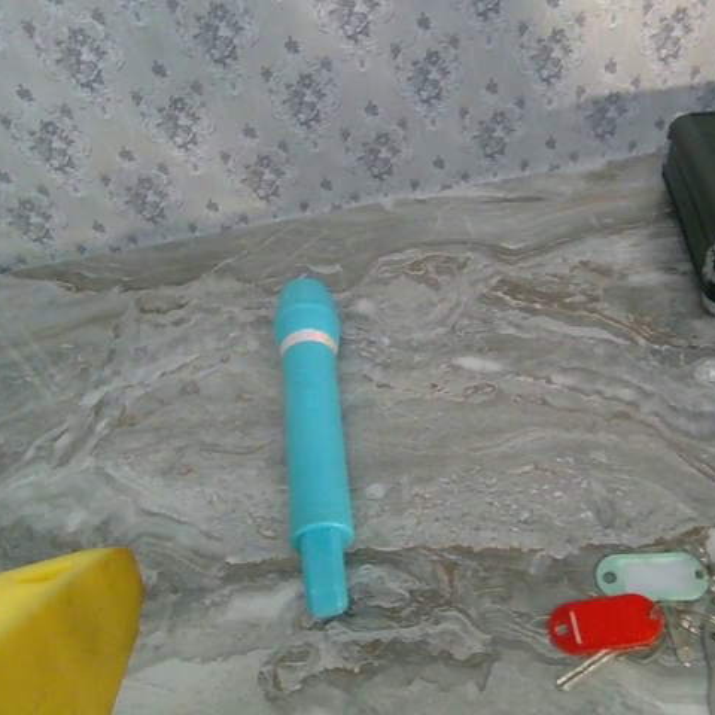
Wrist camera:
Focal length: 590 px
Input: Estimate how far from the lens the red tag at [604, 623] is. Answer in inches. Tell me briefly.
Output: The depth is 10.1 inches.
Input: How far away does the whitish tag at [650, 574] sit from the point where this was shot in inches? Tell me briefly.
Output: About 10.7 inches.
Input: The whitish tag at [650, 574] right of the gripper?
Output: yes
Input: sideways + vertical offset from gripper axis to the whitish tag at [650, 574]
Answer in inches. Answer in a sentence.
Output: Move the gripper 4.1 inches to the right and 5.4 inches down.
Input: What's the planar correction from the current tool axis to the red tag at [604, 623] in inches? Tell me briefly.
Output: Just 3.1 inches to the right and 5.7 inches down.
